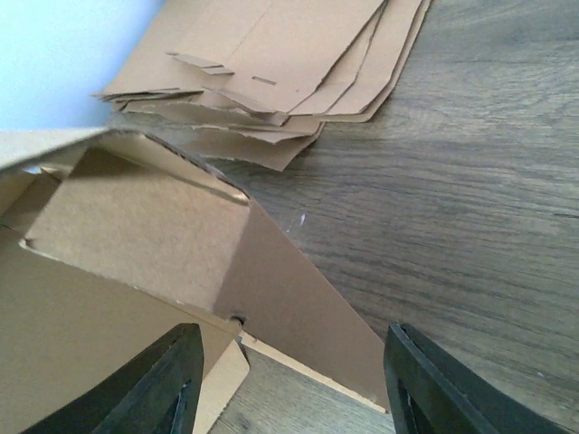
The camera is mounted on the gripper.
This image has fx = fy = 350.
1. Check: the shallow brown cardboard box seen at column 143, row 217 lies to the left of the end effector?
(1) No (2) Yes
2
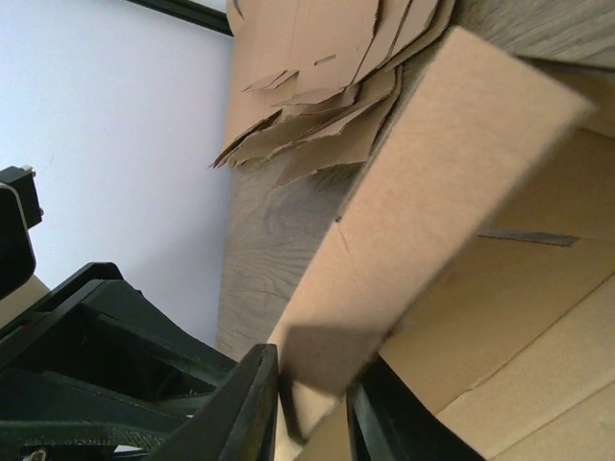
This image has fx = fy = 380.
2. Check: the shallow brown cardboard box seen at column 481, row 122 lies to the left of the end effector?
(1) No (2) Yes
1
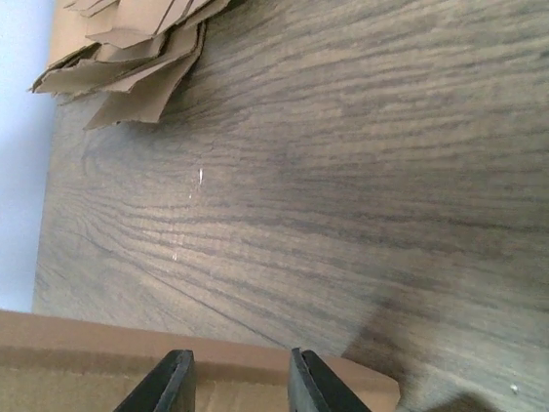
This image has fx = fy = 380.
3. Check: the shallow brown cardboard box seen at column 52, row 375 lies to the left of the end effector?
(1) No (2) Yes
2
